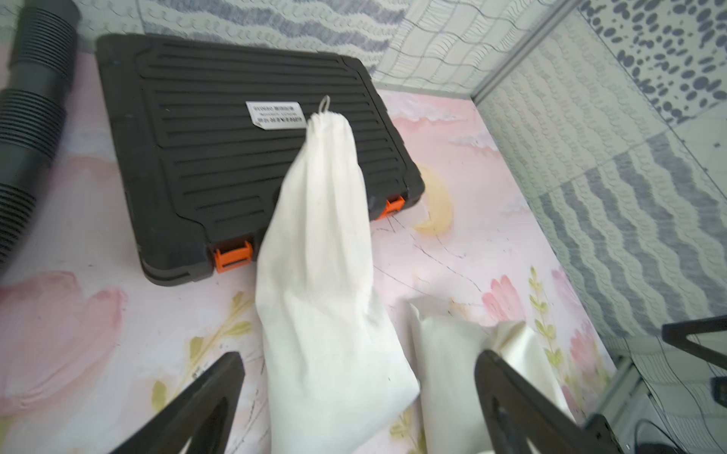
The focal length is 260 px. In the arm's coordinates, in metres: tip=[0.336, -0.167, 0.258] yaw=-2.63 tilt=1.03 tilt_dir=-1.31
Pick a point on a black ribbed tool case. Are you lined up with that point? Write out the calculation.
Black ribbed tool case: at (203, 166)
Going straight down, the gripper lands at: (287, 371)
Offset right in the image ≈ -0.113 m
Offset up in the image ≈ 0.175 m
Image right, in the arm's axes = (cos(yaw), sin(yaw)) = (cos(-2.63), sin(-2.63)) = (-0.872, -0.490)
Image up, in the arm's axes = (-sin(yaw), cos(yaw)) = (0.490, -0.872)
Move = offset right × image right + offset up × image up = -0.113 × (-0.872, -0.490) + 0.175 × (0.490, -0.872) = (0.184, -0.097) m
New position = tip + move = (0.336, -0.167) + (0.184, -0.097) = (0.520, -0.264) m
Distance to move = √(0.184² + (-0.097)²) = 0.208 m
Lined up (within 0.02 m)? 0.208 ≥ 0.02, so no
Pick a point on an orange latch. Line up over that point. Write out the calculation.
Orange latch: at (228, 260)
Going straight down, the gripper lands at: (287, 371)
Offset right in the image ≈ -0.071 m
Offset up in the image ≈ 0.094 m
Image right, in the arm's axes = (cos(yaw), sin(yaw)) = (cos(-2.63), sin(-2.63)) = (-0.872, -0.490)
Image up, in the arm's axes = (-sin(yaw), cos(yaw)) = (0.490, -0.872)
Move = offset right × image right + offset up × image up = -0.071 × (-0.872, -0.490) + 0.094 × (0.490, -0.872) = (0.108, -0.047) m
New position = tip + move = (0.336, -0.167) + (0.108, -0.047) = (0.444, -0.214) m
Distance to move = √(0.108² + (-0.047)²) = 0.118 m
Lined up already (within 0.02 m)? 0.118 ≥ 0.02, so no
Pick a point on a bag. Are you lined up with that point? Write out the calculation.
Bag: at (342, 380)
Going straight down, the gripper lands at: (287, 371)
Offset right in the image ≈ 0.046 m
Offset up in the image ≈ -0.006 m
Image right, in the arm's axes = (cos(yaw), sin(yaw)) = (cos(-2.63), sin(-2.63)) = (-0.872, -0.490)
Image up, in the arm's axes = (-sin(yaw), cos(yaw)) = (0.490, -0.872)
Move = offset right × image right + offset up × image up = 0.046 × (-0.872, -0.490) + (-0.006) × (0.490, -0.872) = (-0.043, -0.017) m
New position = tip + move = (0.336, -0.167) + (-0.043, -0.017) = (0.293, -0.184) m
Distance to move = √((-0.043)² + (-0.017)²) = 0.046 m
Lined up (within 0.02 m)? 0.046 ≥ 0.02, so no
